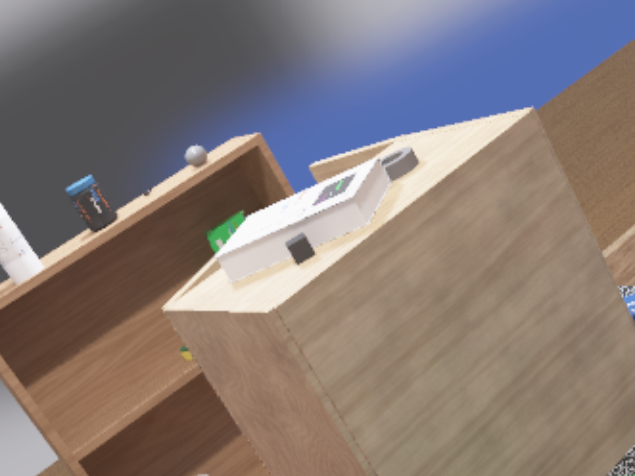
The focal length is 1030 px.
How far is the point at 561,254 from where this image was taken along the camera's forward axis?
1.188 meters

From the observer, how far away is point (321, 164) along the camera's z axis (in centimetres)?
153.0

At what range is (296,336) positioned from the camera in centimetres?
100.5

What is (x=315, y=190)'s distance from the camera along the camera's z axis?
120.0 centimetres

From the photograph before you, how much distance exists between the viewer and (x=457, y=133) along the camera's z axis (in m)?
1.257

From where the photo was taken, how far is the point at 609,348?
4.009 ft

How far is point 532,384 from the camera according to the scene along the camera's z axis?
3.795 ft

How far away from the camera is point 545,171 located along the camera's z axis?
3.874ft
